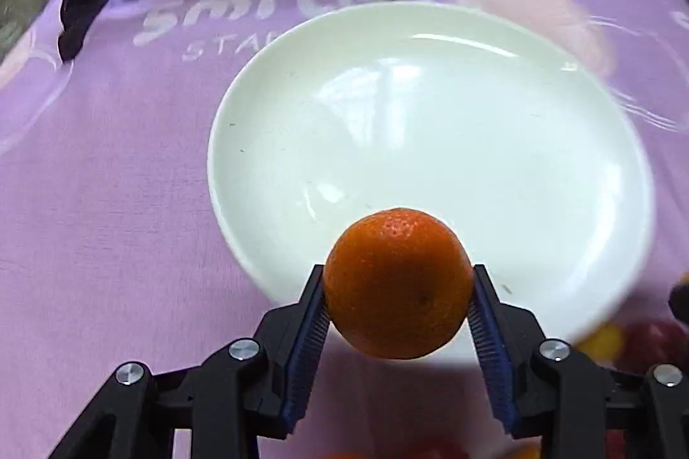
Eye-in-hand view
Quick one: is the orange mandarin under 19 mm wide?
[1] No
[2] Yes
[1]
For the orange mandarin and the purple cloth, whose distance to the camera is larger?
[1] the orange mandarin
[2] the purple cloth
[2]
